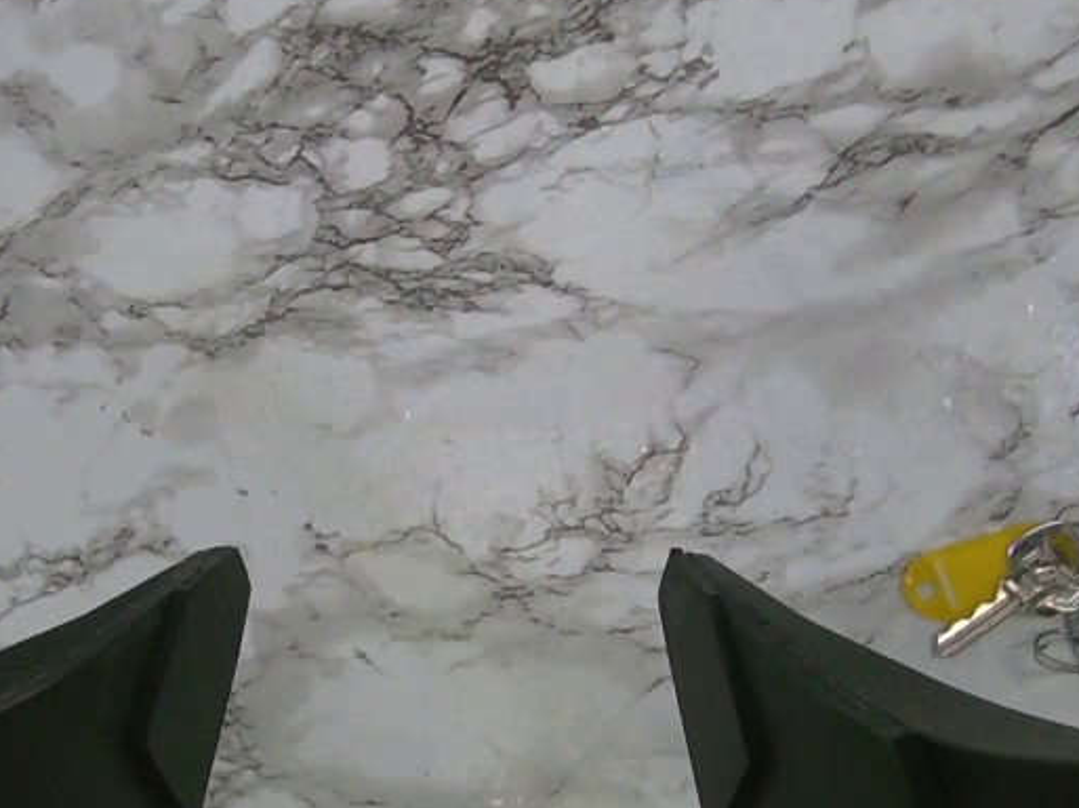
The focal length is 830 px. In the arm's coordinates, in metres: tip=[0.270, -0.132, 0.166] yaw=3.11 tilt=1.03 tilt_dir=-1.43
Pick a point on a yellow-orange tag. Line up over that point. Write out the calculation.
Yellow-orange tag: at (949, 581)
Going straight down, the gripper lands at: (586, 574)
Offset right in the picture: about 0.115 m
Offset up in the picture: about -0.003 m
Picture right, in the arm's axes = (cos(yaw), sin(yaw)) = (cos(3.11), sin(3.11)) = (-1.000, 0.032)
Picture up, in the arm's axes = (-sin(yaw), cos(yaw)) = (-0.032, -1.000)
Move = offset right * picture right + offset up * picture up = 0.115 * (-1.000, 0.032) + (-0.003) * (-0.032, -1.000) = (-0.115, 0.007) m
Goal = tip + move = (0.270, -0.132) + (-0.115, 0.007) = (0.155, -0.125) m
Length of the move = sqrt((-0.115)^2 + 0.007^2) = 0.115 m
Lined up already (within 0.02 m)? 0.115 >= 0.02, so no
